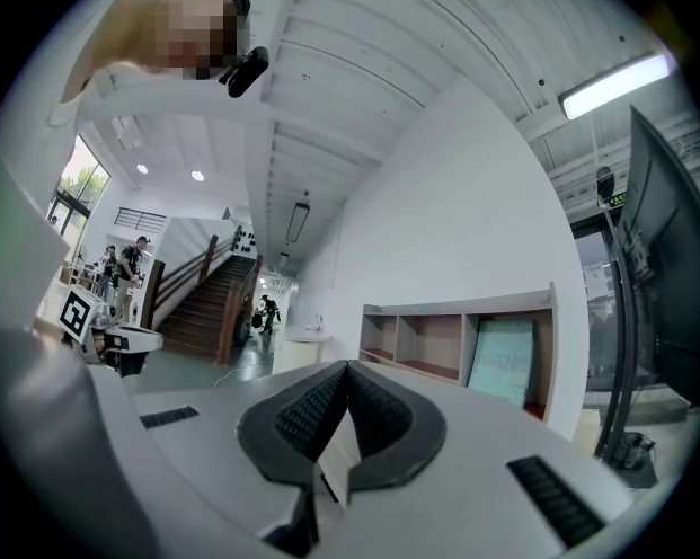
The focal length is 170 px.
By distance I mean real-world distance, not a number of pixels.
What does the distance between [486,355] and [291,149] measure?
231.4 centimetres

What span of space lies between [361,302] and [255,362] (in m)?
2.337

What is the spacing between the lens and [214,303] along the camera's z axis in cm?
302.5

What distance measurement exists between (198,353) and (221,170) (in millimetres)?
3878

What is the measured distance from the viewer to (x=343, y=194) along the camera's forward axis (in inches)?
87.66

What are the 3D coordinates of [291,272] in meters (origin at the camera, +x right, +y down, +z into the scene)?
(-1.883, -0.234, 5.278)

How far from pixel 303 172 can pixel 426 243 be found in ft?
6.116

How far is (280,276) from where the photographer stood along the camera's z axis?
5.190m

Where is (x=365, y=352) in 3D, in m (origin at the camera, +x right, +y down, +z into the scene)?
(0.088, 0.406, 0.904)

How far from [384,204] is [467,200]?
2.452 ft

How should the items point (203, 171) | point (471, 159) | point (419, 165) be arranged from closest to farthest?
point (471, 159), point (419, 165), point (203, 171)

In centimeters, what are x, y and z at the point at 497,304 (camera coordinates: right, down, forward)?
(42.8, 7.5, 40.0)

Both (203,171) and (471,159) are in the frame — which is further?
(203,171)

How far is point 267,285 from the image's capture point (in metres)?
5.214

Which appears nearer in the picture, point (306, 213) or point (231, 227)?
point (306, 213)

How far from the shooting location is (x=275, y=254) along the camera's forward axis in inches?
172.74

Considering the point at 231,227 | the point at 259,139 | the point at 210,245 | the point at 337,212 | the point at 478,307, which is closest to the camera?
the point at 478,307

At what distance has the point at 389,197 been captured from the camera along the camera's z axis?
1.247 meters

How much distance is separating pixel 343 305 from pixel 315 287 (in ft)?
4.226

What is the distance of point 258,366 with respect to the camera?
7.541 feet

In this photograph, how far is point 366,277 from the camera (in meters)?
1.326

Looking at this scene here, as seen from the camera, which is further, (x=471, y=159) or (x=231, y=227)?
(x=231, y=227)

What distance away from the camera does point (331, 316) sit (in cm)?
185.3
